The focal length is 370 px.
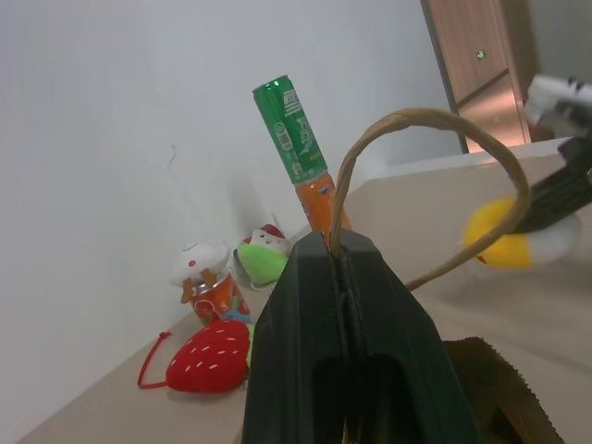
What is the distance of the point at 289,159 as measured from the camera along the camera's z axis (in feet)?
1.642

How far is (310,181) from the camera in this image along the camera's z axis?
50.2 centimetres

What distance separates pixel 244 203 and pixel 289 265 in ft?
2.036

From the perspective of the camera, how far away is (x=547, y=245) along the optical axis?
1.053 ft

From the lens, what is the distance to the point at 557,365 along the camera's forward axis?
0.843 feet

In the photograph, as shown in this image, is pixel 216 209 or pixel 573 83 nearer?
pixel 573 83

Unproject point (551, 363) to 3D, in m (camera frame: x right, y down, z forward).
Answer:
(0.182, 0.100, 0.261)

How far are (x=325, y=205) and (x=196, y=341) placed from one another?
236 millimetres

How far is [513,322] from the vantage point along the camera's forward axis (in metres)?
0.308

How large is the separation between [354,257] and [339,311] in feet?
0.043

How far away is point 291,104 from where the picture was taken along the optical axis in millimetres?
489

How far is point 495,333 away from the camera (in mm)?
304

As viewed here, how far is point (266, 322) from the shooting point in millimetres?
69

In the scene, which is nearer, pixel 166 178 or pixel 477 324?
pixel 477 324

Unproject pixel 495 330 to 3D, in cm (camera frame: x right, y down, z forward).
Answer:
(16.7, 9.1, 30.7)

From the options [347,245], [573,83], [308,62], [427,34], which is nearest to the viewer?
[347,245]

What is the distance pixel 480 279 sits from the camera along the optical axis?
0.372 m

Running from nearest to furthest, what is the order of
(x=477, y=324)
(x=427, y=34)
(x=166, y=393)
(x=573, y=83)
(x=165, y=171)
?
(x=573, y=83), (x=477, y=324), (x=166, y=393), (x=165, y=171), (x=427, y=34)

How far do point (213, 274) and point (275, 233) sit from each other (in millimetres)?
191

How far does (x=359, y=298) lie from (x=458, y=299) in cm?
33.7

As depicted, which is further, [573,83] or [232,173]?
[232,173]

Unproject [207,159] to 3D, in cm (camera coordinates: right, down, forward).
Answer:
(-15.4, -11.1, 65.0)

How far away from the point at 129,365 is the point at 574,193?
0.566m
